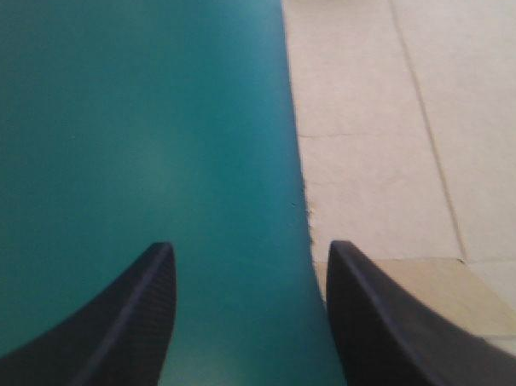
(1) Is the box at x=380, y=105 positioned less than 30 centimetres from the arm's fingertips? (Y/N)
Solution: Y.
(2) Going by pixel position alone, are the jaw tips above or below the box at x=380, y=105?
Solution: Below.
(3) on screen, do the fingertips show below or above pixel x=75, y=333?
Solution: Above.
